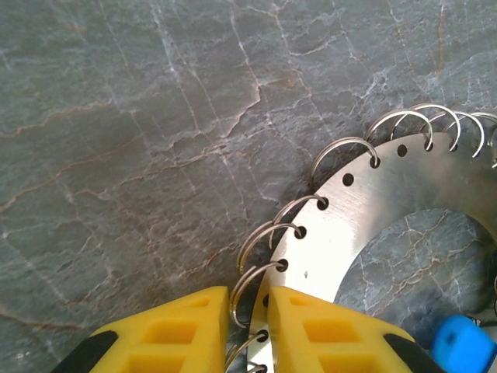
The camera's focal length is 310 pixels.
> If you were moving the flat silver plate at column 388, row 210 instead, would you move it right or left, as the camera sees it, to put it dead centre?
left
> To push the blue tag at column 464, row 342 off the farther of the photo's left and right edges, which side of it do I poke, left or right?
right
